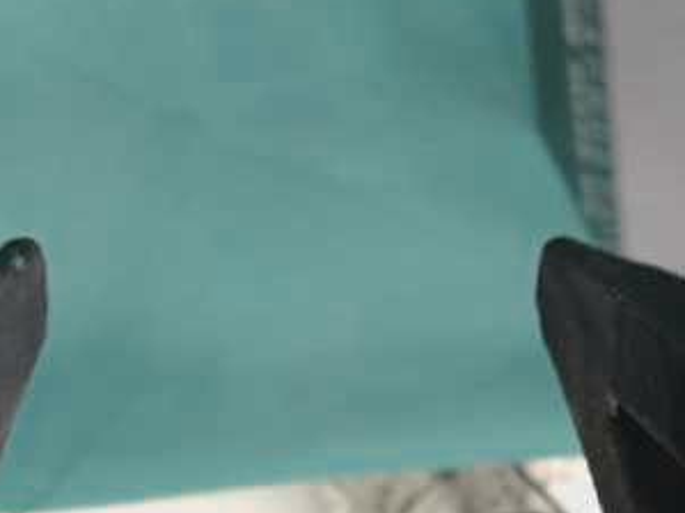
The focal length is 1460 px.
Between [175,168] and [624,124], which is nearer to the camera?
[624,124]

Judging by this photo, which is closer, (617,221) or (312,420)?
(617,221)

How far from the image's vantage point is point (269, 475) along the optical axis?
50.5 cm

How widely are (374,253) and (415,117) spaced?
0.049m

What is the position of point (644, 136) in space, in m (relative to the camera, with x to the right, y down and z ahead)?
(0.069, -0.028, 0.336)

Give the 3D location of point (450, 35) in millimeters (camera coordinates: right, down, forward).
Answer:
(31, -64, 425)

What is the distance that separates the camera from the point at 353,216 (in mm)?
454

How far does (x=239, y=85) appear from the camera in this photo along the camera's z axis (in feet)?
1.387

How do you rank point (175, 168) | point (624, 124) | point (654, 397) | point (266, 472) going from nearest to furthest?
point (654, 397)
point (624, 124)
point (175, 168)
point (266, 472)

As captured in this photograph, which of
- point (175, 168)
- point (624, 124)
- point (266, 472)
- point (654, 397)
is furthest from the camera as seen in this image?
point (266, 472)

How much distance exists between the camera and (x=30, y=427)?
478 mm

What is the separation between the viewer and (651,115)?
0.334 metres

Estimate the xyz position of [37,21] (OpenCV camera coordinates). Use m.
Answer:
(-0.085, -0.066, 0.402)

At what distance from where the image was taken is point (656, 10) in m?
0.319

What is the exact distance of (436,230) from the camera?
46.2cm

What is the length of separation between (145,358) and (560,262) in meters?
0.327

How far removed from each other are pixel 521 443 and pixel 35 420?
168 millimetres

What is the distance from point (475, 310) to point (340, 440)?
2.63 inches

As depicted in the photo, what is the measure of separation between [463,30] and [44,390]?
0.177 m

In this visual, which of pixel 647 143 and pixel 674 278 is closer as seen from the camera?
pixel 674 278

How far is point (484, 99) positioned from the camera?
439mm

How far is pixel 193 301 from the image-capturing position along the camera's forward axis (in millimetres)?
461

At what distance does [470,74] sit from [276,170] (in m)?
0.065
